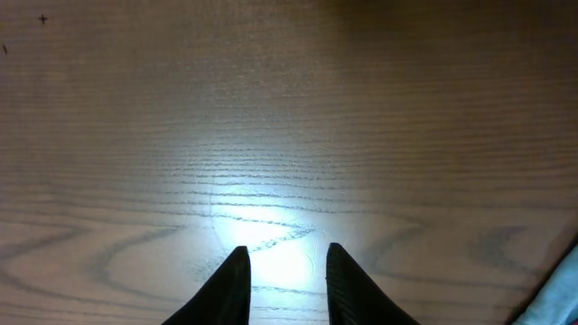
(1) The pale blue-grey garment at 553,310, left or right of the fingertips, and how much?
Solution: right by 20.9 centimeters
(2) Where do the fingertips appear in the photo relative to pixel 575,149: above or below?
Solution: below
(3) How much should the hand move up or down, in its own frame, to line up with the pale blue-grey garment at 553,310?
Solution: down by 13.1 centimeters
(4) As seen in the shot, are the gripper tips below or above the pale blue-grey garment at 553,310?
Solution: above
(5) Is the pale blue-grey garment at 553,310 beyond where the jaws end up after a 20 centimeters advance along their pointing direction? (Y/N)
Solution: N
